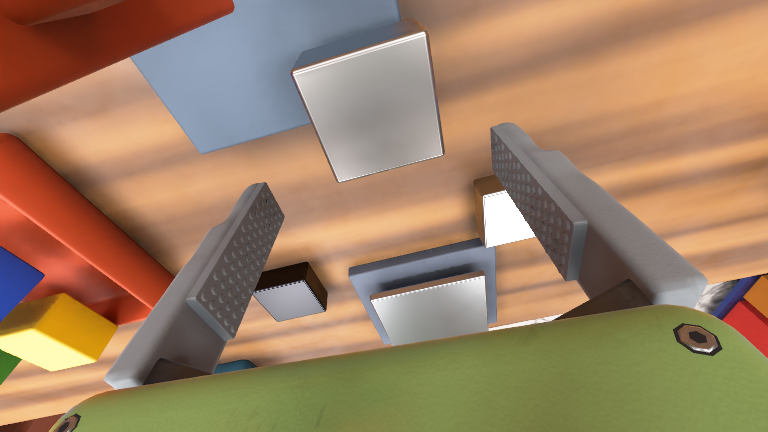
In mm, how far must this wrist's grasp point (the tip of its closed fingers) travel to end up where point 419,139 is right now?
28

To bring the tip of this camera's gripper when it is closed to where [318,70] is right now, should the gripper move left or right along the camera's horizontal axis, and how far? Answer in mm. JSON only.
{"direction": "left", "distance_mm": 20}

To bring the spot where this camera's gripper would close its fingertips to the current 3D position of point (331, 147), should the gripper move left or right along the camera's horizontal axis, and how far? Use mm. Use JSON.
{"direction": "left", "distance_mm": 19}

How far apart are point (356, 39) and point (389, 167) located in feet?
0.167

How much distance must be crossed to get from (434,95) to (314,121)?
4.7 centimetres

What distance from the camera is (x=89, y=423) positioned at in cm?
5.0

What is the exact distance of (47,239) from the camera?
0.229 meters

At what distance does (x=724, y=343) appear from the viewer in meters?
0.037

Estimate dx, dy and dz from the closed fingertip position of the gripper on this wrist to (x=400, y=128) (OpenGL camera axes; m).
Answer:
(0.009, 0.016, 0.022)

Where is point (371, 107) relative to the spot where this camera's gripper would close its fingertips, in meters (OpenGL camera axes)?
(-0.002, 0.022, 0.029)

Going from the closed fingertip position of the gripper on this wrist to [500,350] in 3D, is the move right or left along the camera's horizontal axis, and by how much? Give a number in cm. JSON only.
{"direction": "right", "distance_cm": 1.9}

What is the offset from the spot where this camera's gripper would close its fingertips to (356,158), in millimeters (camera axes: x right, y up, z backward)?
(-9, 5, 15)

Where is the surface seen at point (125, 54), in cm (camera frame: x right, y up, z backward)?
(-3.9, 2.4, -4.6)

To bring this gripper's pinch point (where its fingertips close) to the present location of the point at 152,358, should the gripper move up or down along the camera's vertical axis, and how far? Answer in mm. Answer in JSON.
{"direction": "down", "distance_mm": 55}

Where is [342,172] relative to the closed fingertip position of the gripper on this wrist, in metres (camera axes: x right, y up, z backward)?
(-0.016, 0.000, 0.011)

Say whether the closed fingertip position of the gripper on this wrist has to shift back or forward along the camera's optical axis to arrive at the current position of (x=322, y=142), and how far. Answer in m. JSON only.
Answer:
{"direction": "back", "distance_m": 0.021}

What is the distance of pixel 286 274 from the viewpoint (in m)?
0.262

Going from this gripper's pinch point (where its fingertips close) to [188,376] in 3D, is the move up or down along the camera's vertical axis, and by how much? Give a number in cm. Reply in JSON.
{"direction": "down", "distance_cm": 5.6}

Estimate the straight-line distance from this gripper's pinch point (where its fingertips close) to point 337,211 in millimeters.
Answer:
98

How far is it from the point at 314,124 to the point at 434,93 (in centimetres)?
4.7
